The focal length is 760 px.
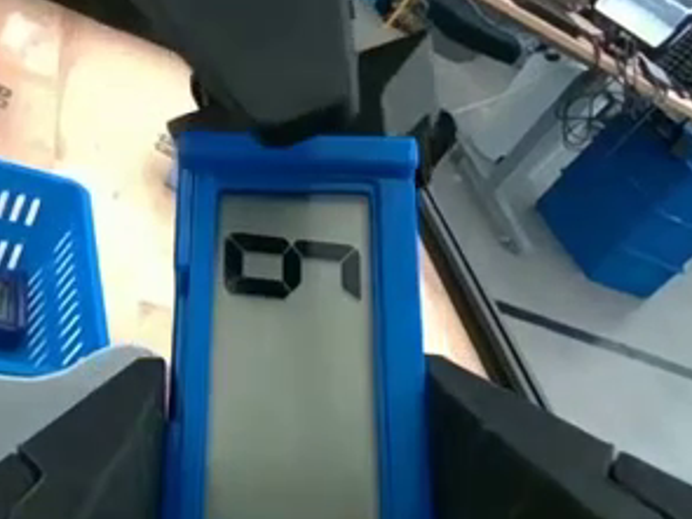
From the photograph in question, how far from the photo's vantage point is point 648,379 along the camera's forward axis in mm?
2899

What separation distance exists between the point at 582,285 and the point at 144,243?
2.985 metres

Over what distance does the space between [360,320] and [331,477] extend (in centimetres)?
2.0

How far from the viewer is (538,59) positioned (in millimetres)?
3248

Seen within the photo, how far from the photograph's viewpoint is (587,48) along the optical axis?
2.610m

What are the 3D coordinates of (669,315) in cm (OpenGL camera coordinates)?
(134.9, -24.1, -350.2)

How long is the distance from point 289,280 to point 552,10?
109.84 inches

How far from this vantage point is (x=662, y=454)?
2.530m

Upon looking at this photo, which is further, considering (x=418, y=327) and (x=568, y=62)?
(x=568, y=62)

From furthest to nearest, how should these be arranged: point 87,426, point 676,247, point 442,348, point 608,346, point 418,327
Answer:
point 676,247 > point 608,346 > point 442,348 > point 418,327 > point 87,426

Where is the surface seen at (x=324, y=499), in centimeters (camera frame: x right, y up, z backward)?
(-0.3, -2.9, -9.1)

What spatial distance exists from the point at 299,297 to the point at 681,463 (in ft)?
9.006

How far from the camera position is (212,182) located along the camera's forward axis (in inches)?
4.01

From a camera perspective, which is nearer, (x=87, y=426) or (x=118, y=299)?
(x=87, y=426)

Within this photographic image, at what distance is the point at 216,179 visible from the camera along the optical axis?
10.2cm

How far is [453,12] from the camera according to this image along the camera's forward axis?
299.5 cm

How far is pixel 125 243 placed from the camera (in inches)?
15.52
